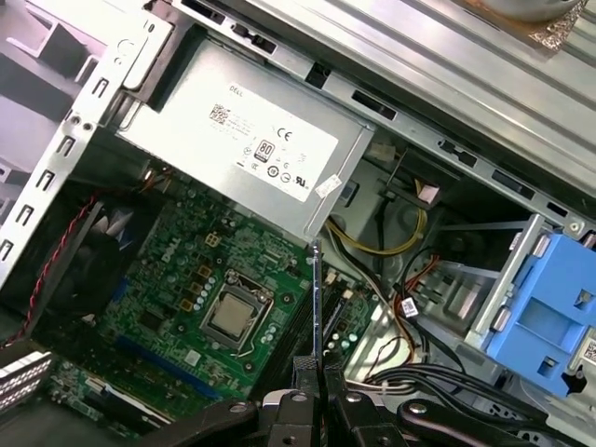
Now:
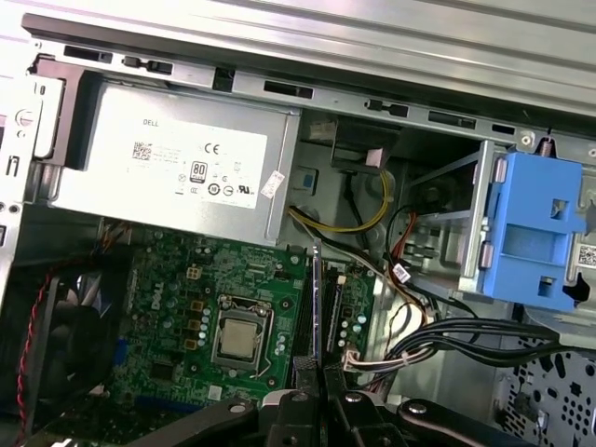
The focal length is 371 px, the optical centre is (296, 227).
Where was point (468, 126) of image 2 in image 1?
[526, 195]
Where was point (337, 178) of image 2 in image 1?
[374, 199]
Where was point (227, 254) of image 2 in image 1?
[249, 234]
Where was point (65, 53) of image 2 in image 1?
[182, 2]
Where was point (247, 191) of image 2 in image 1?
[302, 184]
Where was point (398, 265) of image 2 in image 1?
[409, 299]
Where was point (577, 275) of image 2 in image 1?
[579, 366]
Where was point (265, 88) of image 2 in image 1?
[353, 97]
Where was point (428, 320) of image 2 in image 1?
[415, 360]
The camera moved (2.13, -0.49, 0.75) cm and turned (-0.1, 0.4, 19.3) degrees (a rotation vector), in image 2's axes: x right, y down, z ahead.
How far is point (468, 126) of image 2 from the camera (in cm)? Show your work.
Same point in image 1: (526, 195)
Lens distortion: small
Without the rotation = (526, 195) rotated by (0.1, -0.4, -19.3) degrees = (499, 121)
Disparity in x = 499 - 468 = 31 px
Pixels from centre = 499 - 296 = 203 px
Depth = (focal length * move right - pixels from centre * move ahead) / disparity = (371 * 2.13 - 203 * 0.75) / 31 = (790.23 - 152.25) / 31 = 637.98 / 31 = 20.6 cm
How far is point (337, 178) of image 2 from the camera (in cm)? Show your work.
Same point in image 1: (374, 199)
Lens distortion: small
Without the rotation = (374, 199) rotated by (0.1, -0.4, -19.3) degrees = (358, 175)
Disparity in x = 358 - 337 = 21 px
Pixels from centre = 358 - 296 = 62 px
Depth = (focal length * move right - pixels from centre * move ahead) / disparity = (371 * 2.13 - 62 * 0.75) / 21 = (790.23 - 46.5) / 21 = 743.73 / 21 = 35.4 cm
